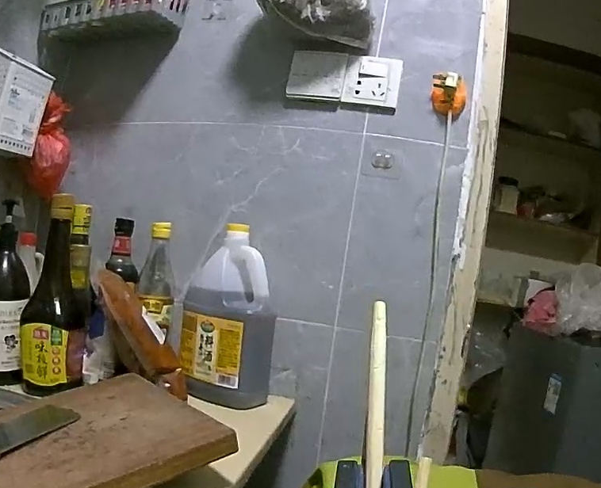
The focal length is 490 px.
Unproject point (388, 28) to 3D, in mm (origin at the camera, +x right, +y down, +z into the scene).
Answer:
(129, -356, 731)

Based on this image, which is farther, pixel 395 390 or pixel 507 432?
pixel 507 432

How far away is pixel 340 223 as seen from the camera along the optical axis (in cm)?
72.6

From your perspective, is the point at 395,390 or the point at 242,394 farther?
the point at 395,390

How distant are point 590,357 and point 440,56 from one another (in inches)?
29.78

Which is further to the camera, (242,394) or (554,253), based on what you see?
(554,253)

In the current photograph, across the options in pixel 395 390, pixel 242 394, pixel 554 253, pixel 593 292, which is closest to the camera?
pixel 242 394

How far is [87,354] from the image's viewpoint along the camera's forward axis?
619mm

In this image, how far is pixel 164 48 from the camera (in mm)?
798

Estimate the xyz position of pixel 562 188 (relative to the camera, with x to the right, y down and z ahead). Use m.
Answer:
(1.108, -0.288, 1.886)

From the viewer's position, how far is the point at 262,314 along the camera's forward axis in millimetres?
657

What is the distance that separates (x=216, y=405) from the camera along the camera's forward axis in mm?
640

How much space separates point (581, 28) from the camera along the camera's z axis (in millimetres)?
1774

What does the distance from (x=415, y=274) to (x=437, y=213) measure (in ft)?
0.321

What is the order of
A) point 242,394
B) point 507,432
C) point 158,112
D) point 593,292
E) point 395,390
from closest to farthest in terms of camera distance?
point 242,394, point 395,390, point 158,112, point 593,292, point 507,432

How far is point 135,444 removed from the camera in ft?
1.235

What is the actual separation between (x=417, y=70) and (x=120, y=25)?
0.502 meters

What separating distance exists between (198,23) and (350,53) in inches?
10.94

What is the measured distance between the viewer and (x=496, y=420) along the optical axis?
4.672 ft

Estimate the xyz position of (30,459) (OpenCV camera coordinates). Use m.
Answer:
(-0.244, 0.170, 0.348)

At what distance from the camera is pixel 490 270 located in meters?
1.928

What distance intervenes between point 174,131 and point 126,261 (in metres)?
0.224

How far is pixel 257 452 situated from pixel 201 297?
9.76 inches
